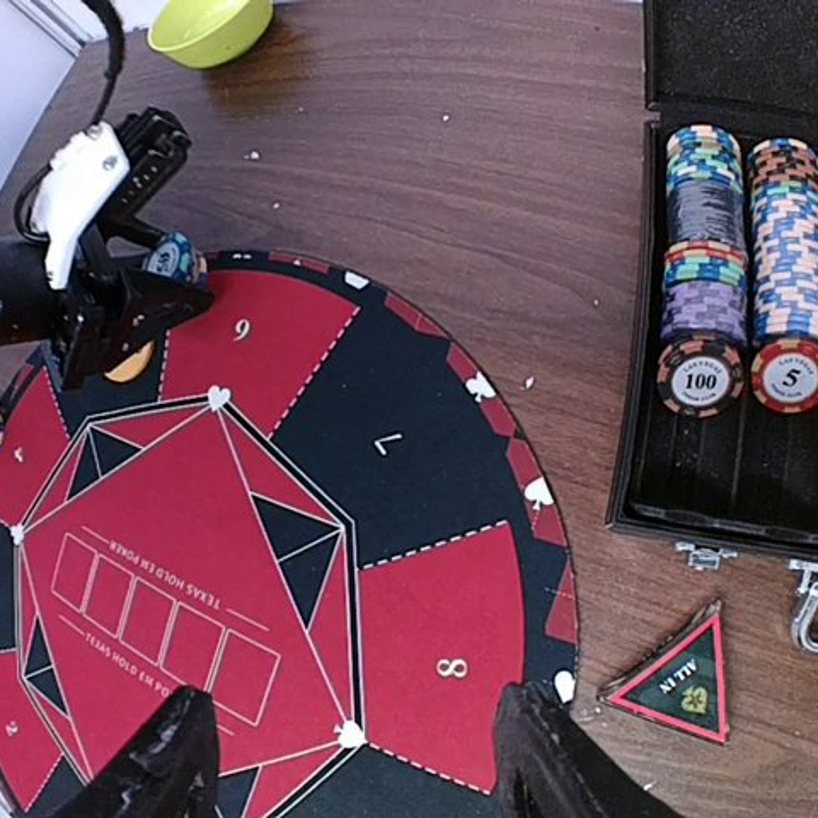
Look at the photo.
For someone being photographed and looking back at this camera, is the red-black triangle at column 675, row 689 on their left or right? Answer in JSON.
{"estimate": "left"}
In the camera view, is neither 'the gripper is right of the red-black triangle' nor 'the red-black triangle is left of the gripper' false? Answer in JSON.
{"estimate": "no"}
